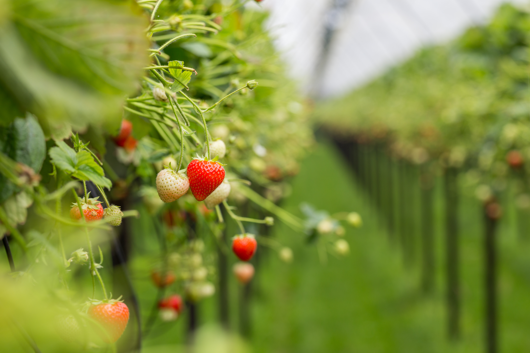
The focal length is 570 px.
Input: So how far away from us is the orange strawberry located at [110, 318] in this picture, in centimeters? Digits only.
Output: 52.2
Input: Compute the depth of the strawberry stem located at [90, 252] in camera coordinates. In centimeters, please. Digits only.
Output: 49.6
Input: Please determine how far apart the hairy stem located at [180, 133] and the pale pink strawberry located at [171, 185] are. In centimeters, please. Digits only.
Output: 6.2
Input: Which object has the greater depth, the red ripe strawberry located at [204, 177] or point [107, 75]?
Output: red ripe strawberry located at [204, 177]
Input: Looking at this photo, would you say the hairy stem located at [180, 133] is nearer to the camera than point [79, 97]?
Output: Nope.
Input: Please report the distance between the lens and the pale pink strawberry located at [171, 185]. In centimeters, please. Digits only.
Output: 53.1
